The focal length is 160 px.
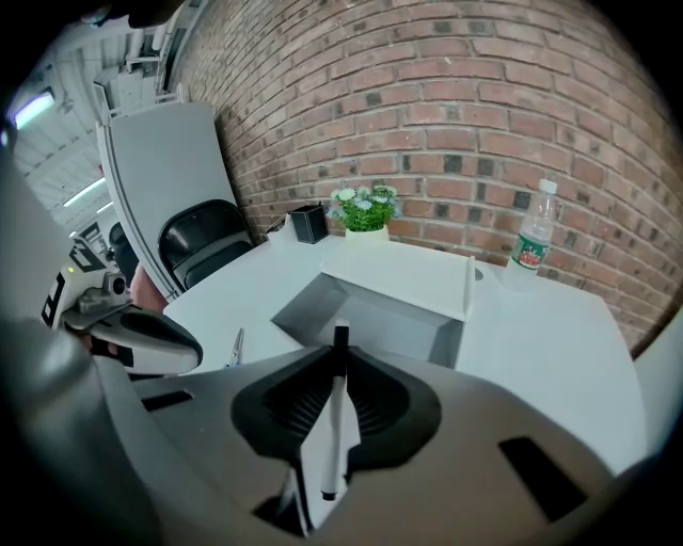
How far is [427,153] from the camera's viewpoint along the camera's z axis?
0.307m

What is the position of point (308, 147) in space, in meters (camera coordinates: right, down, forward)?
(-0.114, -0.403, 0.451)

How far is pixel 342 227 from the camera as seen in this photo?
56.5cm

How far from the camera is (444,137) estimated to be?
0.266 metres

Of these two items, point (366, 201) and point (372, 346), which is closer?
point (372, 346)

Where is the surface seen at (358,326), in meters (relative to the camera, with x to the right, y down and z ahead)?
(0.023, 0.091, 0.251)

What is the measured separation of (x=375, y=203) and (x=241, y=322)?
0.411m

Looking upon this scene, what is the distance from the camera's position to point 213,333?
0.273m

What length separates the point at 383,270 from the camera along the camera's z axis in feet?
0.837

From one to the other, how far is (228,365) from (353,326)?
0.221 metres

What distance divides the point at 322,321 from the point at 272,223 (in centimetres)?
69.3

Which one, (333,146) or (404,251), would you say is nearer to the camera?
(404,251)

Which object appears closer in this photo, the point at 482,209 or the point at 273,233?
the point at 482,209

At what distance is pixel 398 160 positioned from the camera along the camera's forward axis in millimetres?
353

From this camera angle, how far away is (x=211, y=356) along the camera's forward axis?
22.7 cm

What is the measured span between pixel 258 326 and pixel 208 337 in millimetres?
122

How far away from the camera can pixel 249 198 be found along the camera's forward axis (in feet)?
2.555

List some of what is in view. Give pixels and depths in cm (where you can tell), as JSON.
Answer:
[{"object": "small potted plant", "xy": [366, 212]}, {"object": "water bottle", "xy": [533, 242]}, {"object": "white pen", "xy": [336, 426]}, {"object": "black holder", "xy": [310, 223], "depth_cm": 51.4}]
